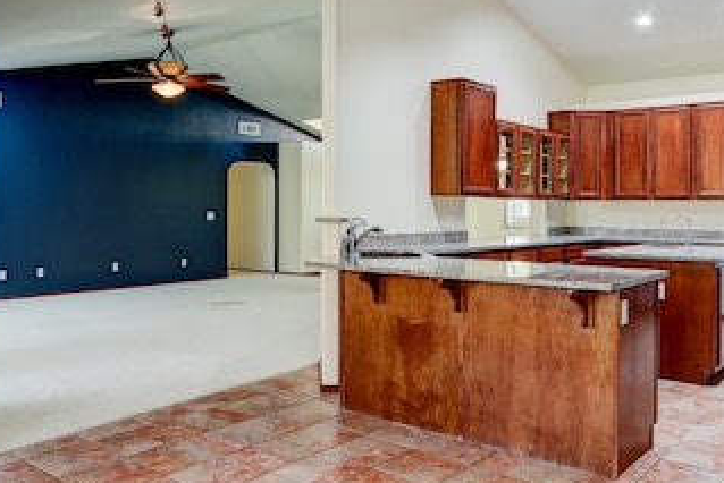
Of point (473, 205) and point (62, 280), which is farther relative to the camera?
point (62, 280)

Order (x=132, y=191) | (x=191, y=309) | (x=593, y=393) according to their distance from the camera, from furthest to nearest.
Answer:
(x=132, y=191)
(x=191, y=309)
(x=593, y=393)

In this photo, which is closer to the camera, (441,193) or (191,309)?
(441,193)

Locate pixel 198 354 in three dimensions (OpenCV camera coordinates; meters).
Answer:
(-1.35, 0.94, 5.78)

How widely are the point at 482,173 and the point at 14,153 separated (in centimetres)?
635

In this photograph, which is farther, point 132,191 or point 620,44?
point 132,191

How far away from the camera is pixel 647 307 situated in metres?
3.42

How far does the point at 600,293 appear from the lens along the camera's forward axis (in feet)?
10.3

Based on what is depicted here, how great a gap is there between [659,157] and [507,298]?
4527mm

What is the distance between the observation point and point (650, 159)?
719 centimetres

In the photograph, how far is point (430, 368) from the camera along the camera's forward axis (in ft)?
12.5

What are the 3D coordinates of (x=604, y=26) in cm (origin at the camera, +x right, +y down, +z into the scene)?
(238, -211, 664)

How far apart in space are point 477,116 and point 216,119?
690cm

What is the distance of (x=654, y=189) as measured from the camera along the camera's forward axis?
23.6ft

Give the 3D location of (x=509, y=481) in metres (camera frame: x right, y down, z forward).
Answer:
(0.67, 1.08, 3.13)

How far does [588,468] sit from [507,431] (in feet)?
1.42

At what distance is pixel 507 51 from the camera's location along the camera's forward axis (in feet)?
21.2

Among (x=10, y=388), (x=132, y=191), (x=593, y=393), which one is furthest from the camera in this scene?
(x=132, y=191)

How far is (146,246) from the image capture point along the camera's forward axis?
10511 mm

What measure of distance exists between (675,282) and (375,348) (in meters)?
2.18

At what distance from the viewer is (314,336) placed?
261 inches

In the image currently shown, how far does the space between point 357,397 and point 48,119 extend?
6995 millimetres

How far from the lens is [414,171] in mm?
5417
